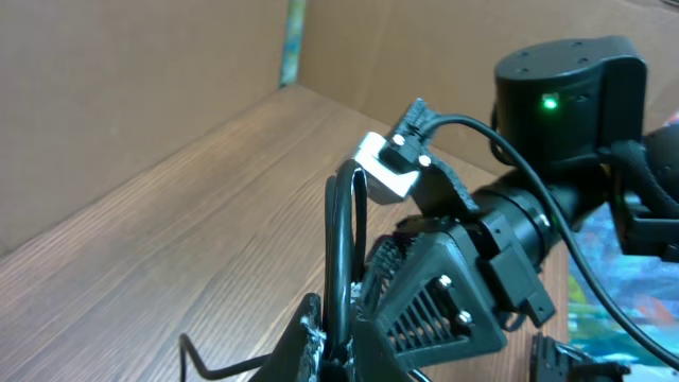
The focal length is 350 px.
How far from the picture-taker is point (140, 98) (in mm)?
570

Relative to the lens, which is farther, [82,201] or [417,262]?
[82,201]

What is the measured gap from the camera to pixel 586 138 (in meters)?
0.194

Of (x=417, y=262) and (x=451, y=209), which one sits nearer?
(x=417, y=262)

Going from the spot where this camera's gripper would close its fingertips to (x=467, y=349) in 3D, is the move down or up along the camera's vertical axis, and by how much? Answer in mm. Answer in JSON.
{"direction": "down", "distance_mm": 45}

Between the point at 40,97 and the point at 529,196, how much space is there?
563mm

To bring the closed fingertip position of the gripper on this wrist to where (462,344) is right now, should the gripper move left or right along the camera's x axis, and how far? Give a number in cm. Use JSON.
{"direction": "right", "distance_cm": 6.2}

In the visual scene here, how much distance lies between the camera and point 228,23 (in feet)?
2.191

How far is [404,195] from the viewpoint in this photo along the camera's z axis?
18.9 cm

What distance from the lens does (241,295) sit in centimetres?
51.7

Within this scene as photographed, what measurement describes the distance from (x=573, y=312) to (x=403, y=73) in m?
0.836

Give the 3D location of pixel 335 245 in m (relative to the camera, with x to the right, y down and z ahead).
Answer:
(-0.001, 0.013, 0.086)

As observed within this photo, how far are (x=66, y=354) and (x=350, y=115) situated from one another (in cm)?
75.0

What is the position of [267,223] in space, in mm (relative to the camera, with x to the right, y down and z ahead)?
(-131, 58, 623)

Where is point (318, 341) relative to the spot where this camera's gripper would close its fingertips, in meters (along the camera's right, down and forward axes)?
(-0.003, -0.004, -0.027)

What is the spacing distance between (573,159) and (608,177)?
0.033 meters

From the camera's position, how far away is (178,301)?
490 mm

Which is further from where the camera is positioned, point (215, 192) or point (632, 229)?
point (215, 192)

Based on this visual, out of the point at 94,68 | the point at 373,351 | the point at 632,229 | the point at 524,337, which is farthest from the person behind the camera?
the point at 524,337

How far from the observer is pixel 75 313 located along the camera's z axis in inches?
17.81

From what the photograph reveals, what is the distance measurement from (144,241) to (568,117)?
1.900 ft

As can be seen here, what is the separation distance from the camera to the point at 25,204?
1.584 feet

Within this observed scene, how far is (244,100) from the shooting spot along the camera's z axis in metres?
0.833

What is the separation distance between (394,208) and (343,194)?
0.629 metres

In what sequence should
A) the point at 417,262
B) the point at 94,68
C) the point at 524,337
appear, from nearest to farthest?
the point at 417,262, the point at 94,68, the point at 524,337

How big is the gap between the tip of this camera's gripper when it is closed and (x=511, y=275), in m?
0.113

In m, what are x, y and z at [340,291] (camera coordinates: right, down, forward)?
(0.000, 0.024, 0.082)
